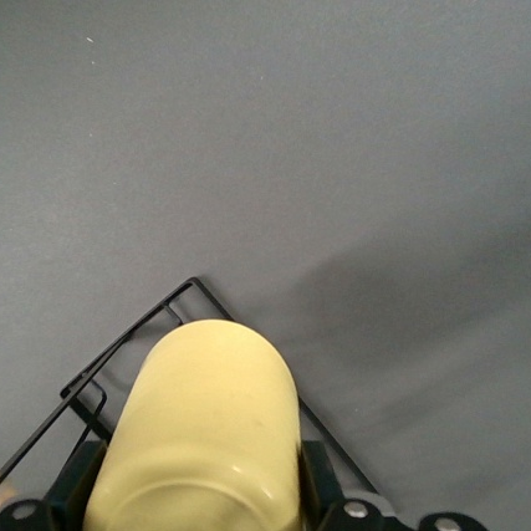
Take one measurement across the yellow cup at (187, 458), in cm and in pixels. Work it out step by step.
Actual size ≈ 5.5 cm
Edges: (105, 458), (297, 458)
Apparent size = 297 - 105 = 192 px
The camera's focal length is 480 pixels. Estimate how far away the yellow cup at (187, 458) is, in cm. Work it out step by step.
Depth = focal length · actual size / apparent size = 480 · 5.5 / 192 = 13.8 cm
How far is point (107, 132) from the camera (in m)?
0.304
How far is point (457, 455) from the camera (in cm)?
33.5
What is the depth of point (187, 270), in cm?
32.1
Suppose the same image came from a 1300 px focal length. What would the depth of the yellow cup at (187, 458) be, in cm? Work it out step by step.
Depth = focal length · actual size / apparent size = 1300 · 5.5 / 192 = 37.2 cm
